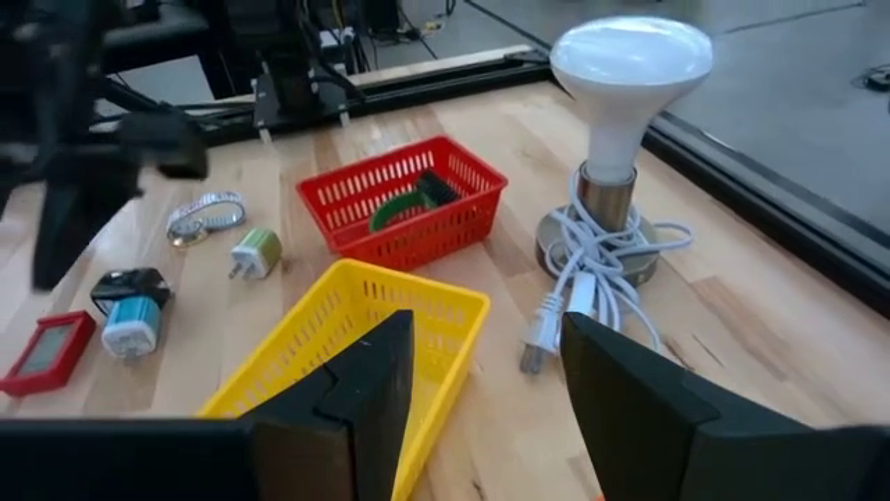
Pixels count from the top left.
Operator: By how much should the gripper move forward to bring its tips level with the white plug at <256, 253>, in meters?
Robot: around 0.255 meters
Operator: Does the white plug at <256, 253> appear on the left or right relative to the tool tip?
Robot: left
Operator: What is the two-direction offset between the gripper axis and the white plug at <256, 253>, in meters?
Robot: left: 0.168 meters, down: 0.076 meters
